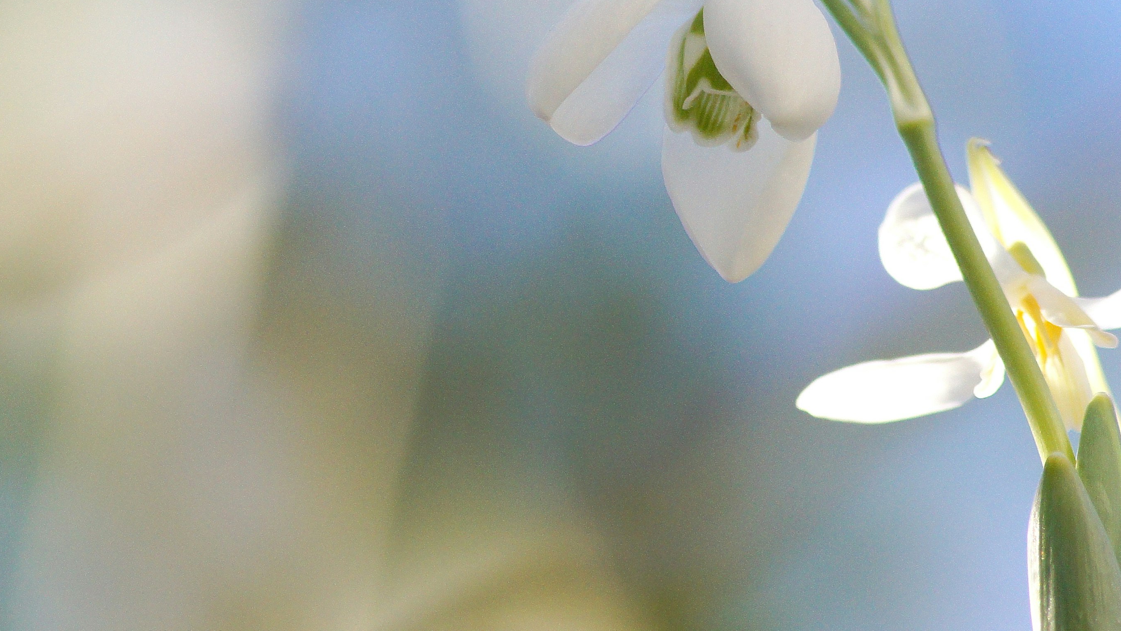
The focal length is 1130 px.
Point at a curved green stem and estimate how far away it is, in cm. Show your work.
Pixel: (987, 288)
Opposite edges: (901, 51), (1069, 457)
Size in the image = √((1069 − 901)² + (457 − 51)²) = 439 px
Physical size ≈ 3.3 cm
Depth = focal length × physical size / size in the image = 1130 × 3.3 / 439 = 8.5 cm
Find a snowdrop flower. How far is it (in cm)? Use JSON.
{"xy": [1031, 296], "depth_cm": 10.5}
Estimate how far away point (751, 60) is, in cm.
9.2
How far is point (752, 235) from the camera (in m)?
0.105
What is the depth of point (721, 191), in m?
0.108
